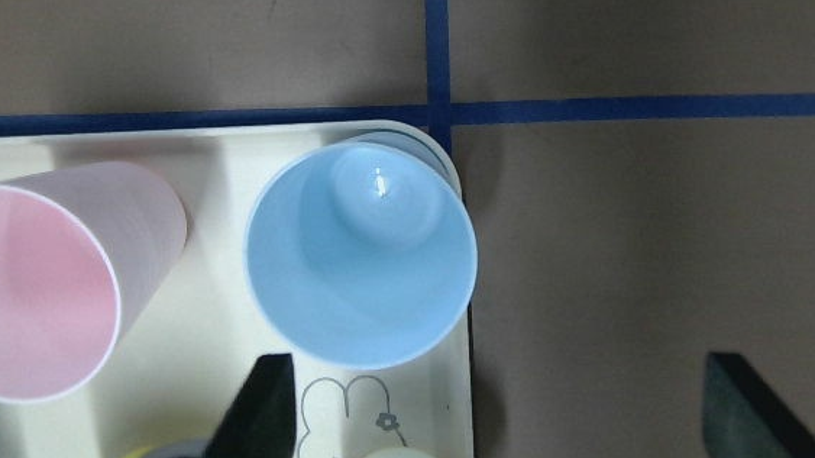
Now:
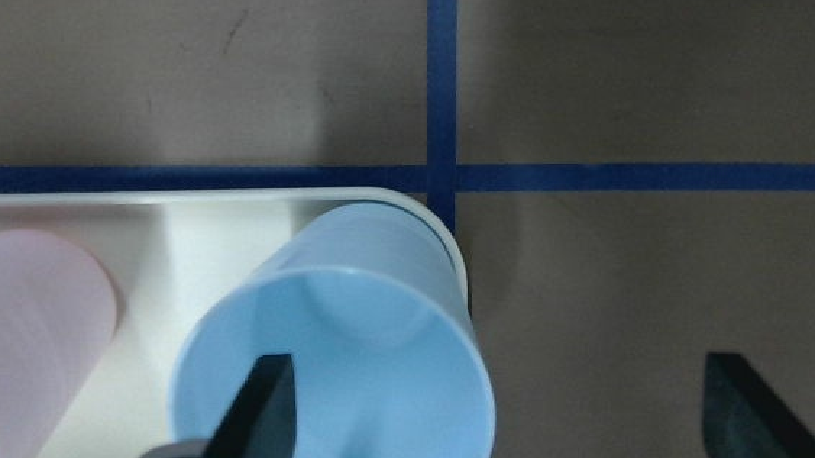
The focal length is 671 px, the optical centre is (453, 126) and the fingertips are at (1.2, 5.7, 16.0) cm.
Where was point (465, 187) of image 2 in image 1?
[458, 121]
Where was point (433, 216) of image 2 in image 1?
[434, 142]
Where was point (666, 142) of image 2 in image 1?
[616, 81]
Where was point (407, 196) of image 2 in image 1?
[413, 127]
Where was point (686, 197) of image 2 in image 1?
[635, 125]
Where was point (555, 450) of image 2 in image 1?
[540, 339]
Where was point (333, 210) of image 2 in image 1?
[356, 139]
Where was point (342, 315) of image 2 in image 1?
[364, 225]
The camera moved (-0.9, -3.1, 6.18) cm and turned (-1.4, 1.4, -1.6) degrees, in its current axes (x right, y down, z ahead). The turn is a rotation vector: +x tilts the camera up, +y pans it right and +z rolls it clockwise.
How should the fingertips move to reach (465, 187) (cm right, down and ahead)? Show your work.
In image 1: (458, 121)
Lens distortion: small
Without the rotation = (458, 121) rotated by (1.4, -1.4, 1.6) degrees = (442, 105)
Shift in y = 105 - 187 = -82 px
Pixels from centre = 105 - 126 = -21 px
Depth = (focal length * move down - pixels from centre * move ahead) / shift = (671 * (-3.1) - (-21) * 6.18) / (-82) = (-2080.1 - (-129.78)) / (-82) = -1950.32 / (-82) = 23.8 cm
Right of the camera = (x - centre x) * depth / focal length = (465 - 453) * 23.8 / 671 = 0.4 cm
Down from the camera = (y - centre y) * depth / focal length = (187 - 126) * 23.8 / 671 = 2.2 cm
From the fingertips = (right, down, depth) - fingertips = (0.4, 2.2, 23.8) - (1.2, 5.7, 16.0) = (-0.8, -3.5, 7.8) cm
Between the fingers? no
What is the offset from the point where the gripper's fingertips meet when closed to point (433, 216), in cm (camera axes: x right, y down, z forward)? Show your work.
In image 1: (434, 142)
Lens distortion: small
Without the rotation = (434, 142) rotated by (1.4, -1.4, 1.6) degrees = (417, 125)
Shift in y = 125 - 216 = -91 px
Pixels from centre = 125 - 126 = -1 px
Depth = (focal length * move down - pixels from centre * move ahead) / shift = (671 * (-3.1) - (-1) * 6.18) / (-91) = (-2080.1 - (-6.18)) / (-91) = -2073.92 / (-91) = 22.8 cm
Right of the camera = (x - centre x) * depth / focal length = (433 - 453) * 22.8 / 671 = -0.7 cm
Down from the camera = (y - centre y) * depth / focal length = (216 - 126) * 22.8 / 671 = 3.1 cm
From the fingertips = (right, down, depth) - fingertips = (-0.7, 3.1, 22.8) - (1.2, 5.7, 16.0) = (-1.9, -2.6, 6.8) cm
Between the fingers? no
